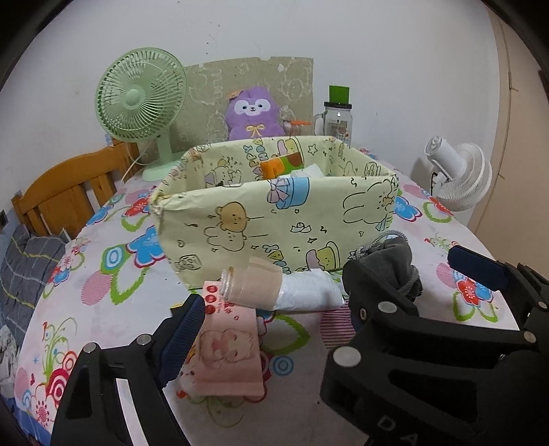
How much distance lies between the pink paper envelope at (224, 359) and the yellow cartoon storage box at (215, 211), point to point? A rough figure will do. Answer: 9 cm
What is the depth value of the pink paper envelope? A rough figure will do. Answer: 11 cm
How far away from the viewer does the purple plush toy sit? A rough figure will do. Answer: 45 cm
